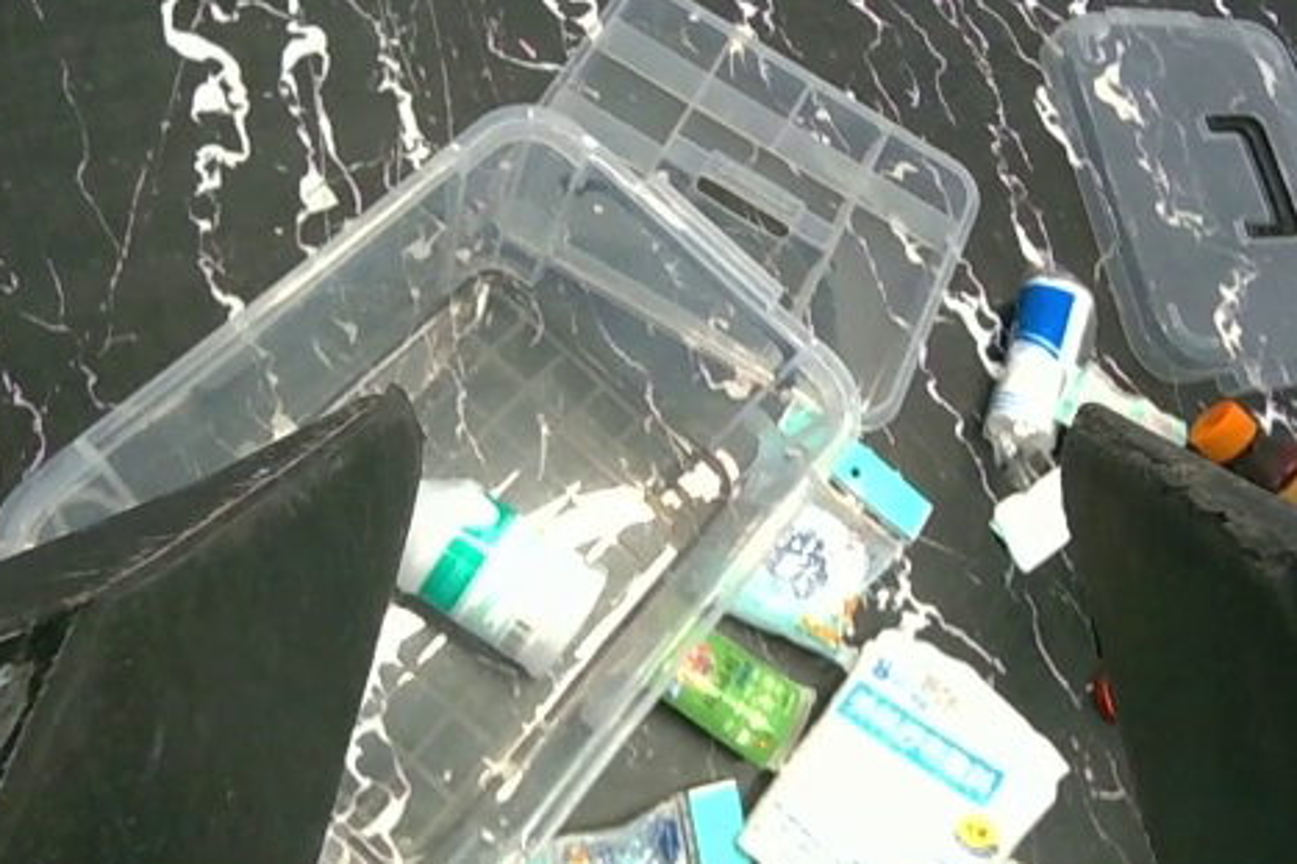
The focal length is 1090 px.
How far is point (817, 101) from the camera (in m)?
0.539
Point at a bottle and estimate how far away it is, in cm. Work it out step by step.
Position in the image: (523, 593)
Opposite edges: (457, 623), (524, 521)
Size in the image = √((524 - 457)² + (623 - 521)²) = 122 px
Real size ≈ 4.4 cm
Depth = focal length × real size / size in the image = 1090 × 4.4 / 122 = 39.3 cm
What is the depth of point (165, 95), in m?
0.456
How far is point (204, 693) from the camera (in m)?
0.092
